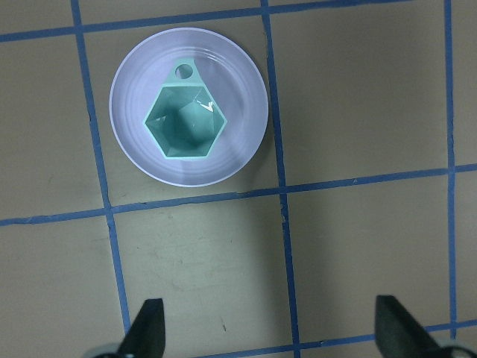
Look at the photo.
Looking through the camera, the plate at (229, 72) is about 44.9 cm away.
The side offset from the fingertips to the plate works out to 3.0 cm to the left.
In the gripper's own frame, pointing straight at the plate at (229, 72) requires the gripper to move up.
